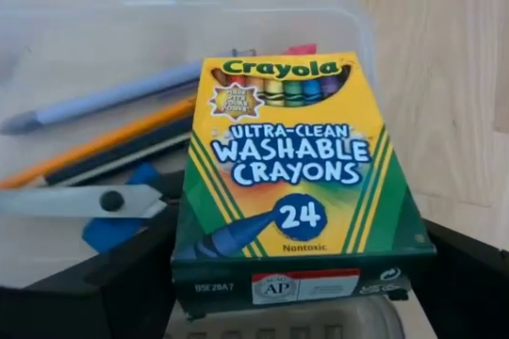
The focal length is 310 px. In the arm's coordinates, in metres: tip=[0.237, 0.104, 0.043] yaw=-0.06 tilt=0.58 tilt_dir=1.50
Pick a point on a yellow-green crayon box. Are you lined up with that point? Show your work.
Yellow-green crayon box: pixel (301, 231)
Going straight down, the gripper lands at: (291, 222)
Offset right in the picture ≈ -0.001 m
Offset up in the picture ≈ -0.003 m
Picture right, in the arm's axes = (cos(yaw), sin(yaw)) = (cos(-0.06), sin(-0.06)) = (0.998, -0.060)
Picture up, in the arm's axes = (-sin(yaw), cos(yaw)) = (0.060, 0.998)
Move = offset right * picture right + offset up * picture up = -0.001 * (0.998, -0.060) + (-0.003) * (0.060, 0.998) = (-0.001, -0.003) m
New position = tip + move = (0.237, 0.104) + (-0.001, -0.003) = (0.236, 0.101) m
Distance to move = sqrt((-0.001)^2 + (-0.003)^2) = 0.003 m
Lined up (within 0.02 m)? 0.003 < 0.02, so yes
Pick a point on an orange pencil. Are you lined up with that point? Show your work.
Orange pencil: pixel (167, 116)
Going straight down, the gripper lands at: (291, 222)
Offset right in the picture ≈ -0.059 m
Offset up in the picture ≈ 0.057 m
Picture right, in the arm's axes = (cos(yaw), sin(yaw)) = (cos(-0.06), sin(-0.06)) = (0.998, -0.060)
Picture up, in the arm's axes = (-sin(yaw), cos(yaw)) = (0.060, 0.998)
Move = offset right * picture right + offset up * picture up = -0.059 * (0.998, -0.060) + 0.057 * (0.060, 0.998) = (-0.055, 0.060) m
New position = tip + move = (0.237, 0.104) + (-0.055, 0.060) = (0.182, 0.164) m
Distance to move = sqrt((-0.055)^2 + 0.060^2) = 0.081 m
Lined up (within 0.02 m)? 0.081 >= 0.02, so no
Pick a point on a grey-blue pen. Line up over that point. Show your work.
Grey-blue pen: pixel (177, 76)
Going straight down, the gripper lands at: (291, 222)
Offset right in the picture ≈ -0.056 m
Offset up in the picture ≈ 0.080 m
Picture right, in the arm's axes = (cos(yaw), sin(yaw)) = (cos(-0.06), sin(-0.06)) = (0.998, -0.060)
Picture up, in the arm's axes = (-sin(yaw), cos(yaw)) = (0.060, 0.998)
Move = offset right * picture right + offset up * picture up = -0.056 * (0.998, -0.060) + 0.080 * (0.060, 0.998) = (-0.051, 0.083) m
New position = tip + move = (0.237, 0.104) + (-0.051, 0.083) = (0.186, 0.187) m
Distance to move = sqrt((-0.051)^2 + 0.083^2) = 0.097 m
Lined up already (within 0.02 m)? 0.097 >= 0.02, so no
